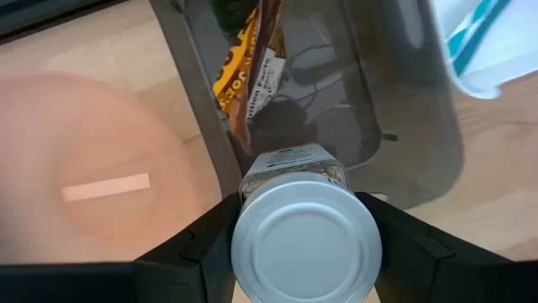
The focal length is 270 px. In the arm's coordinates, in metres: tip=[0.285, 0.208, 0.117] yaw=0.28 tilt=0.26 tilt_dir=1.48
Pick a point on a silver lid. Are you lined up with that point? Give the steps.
Silver lid: pixel (303, 231)
Where the gripper would land: (296, 201)
Offset right in the image ~ -0.005 m, ignoring height (the point only appears right of the landing spot because of the viewpoint)
Offset up in the image ~ 0.001 m
Image right, in the arm's axes = (cos(yaw), sin(yaw)) = (cos(0.28), sin(0.28)) = (0.961, 0.276)
Image up, in the arm's axes = (-sin(yaw), cos(yaw)) = (-0.276, 0.961)
Move = offset right * image right + offset up * image up = -0.005 * (0.961, 0.276) + 0.001 * (-0.276, 0.961) = (-0.005, 0.000) m
New position = tip + move = (0.285, 0.208) + (-0.005, 0.000) = (0.280, 0.208) m
Distance to move = sqrt((-0.005)**2 + 0.000**2) = 0.005 m
Lined up (within 0.02 m)? 0.005 < 0.02, so yes
